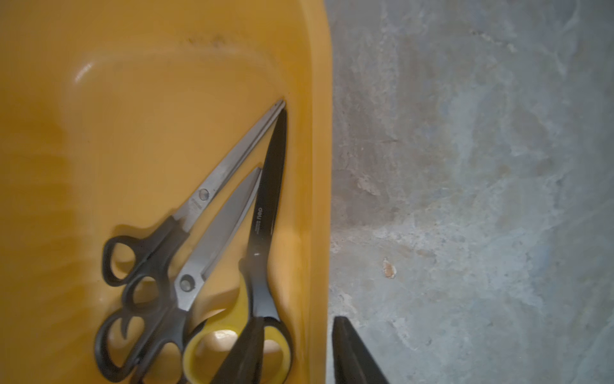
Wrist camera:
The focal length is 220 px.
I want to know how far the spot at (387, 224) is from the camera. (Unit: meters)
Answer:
0.133
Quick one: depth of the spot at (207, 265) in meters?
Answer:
0.142
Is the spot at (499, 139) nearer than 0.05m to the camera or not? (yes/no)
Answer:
No.
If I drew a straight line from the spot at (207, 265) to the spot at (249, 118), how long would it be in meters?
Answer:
0.092
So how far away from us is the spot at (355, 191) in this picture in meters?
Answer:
0.132
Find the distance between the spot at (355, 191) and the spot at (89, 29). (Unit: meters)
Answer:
0.171
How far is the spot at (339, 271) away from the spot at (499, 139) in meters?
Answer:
0.116
